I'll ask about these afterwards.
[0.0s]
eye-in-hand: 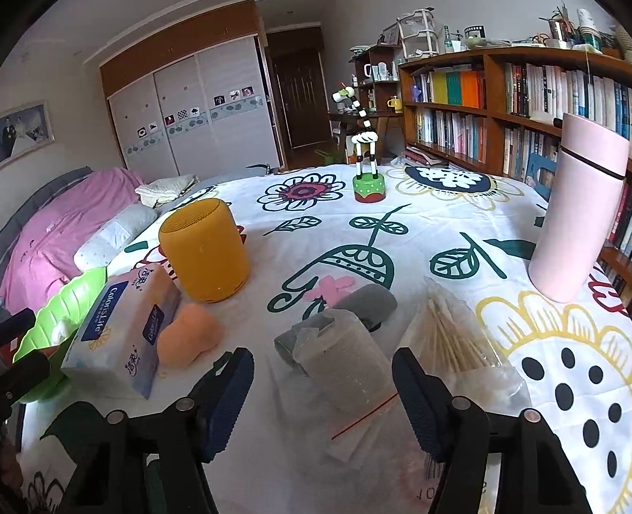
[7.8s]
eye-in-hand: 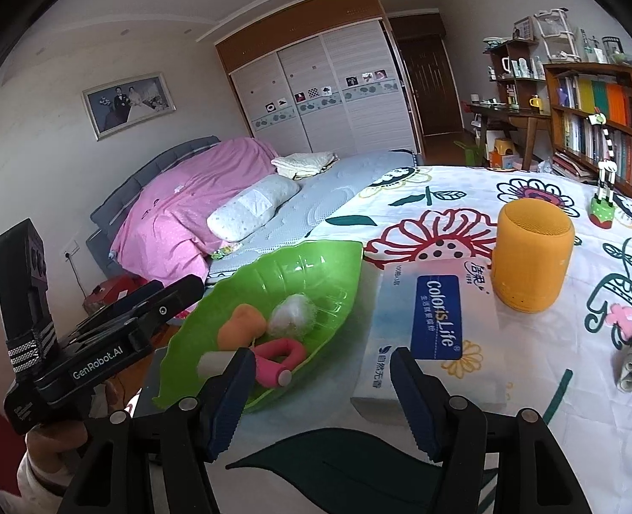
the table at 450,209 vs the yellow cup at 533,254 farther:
the table
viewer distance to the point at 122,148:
175.4 centimetres
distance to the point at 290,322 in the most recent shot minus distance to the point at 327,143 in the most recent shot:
-319.8 centimetres
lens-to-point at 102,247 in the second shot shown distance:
151.4 centimetres
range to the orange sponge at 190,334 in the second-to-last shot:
16.6 centimetres
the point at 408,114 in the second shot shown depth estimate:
286.1 centimetres
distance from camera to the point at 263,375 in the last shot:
15.4 centimetres
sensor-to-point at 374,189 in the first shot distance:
34.3 centimetres
